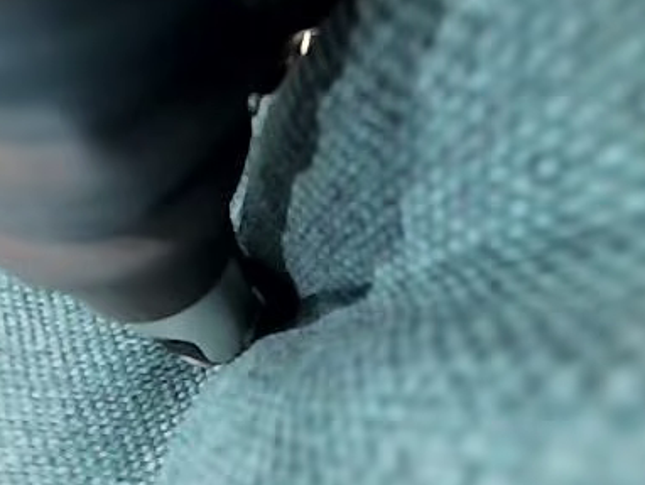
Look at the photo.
[request] Of the two, pixel column 215, row 423 and pixel column 5, row 207, which is closest to the camera?
[reply] Pixel column 5, row 207
[request] Give the depth of pixel column 313, row 230 relative to the camera. Give it in mm.
[reply] Around 81 millimeters
[request] Pixel column 171, row 472 is less than 140 millimeters from camera, true? True or false?
[reply] True
[request] distance from camera to pixel column 211, row 185? Give it in mm.
[reply] Around 70 millimeters
[request] Tell me the distance from the camera to pixel column 76, row 418. Give it in mm.
[reply] Around 83 millimeters
[request] Is pixel column 382, row 242 less than 30 millimeters from the camera? True or false?
[reply] False
